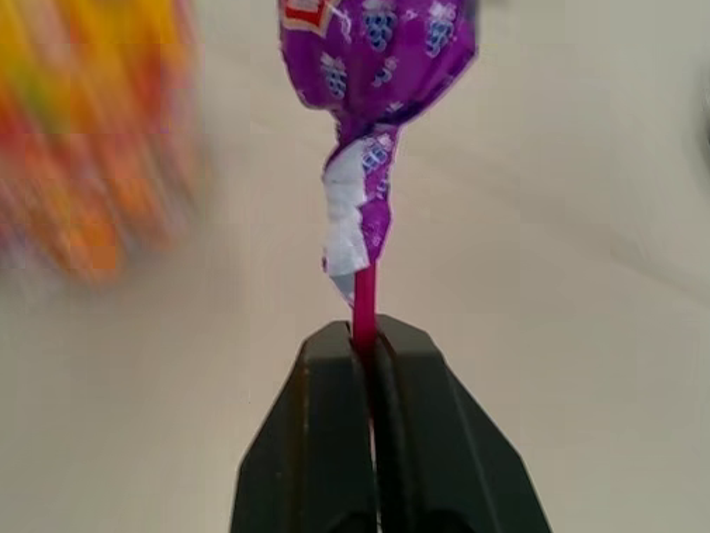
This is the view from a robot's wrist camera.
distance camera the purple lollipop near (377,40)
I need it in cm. The depth is 9.2 centimetres.
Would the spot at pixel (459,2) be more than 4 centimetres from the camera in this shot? yes
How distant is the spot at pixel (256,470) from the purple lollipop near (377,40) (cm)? ~6.9 centimetres
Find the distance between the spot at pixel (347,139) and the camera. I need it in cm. 9.6 centimetres or so.
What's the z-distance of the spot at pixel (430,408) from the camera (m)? I'd estimate 0.068 metres.
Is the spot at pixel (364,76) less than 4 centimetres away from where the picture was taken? no
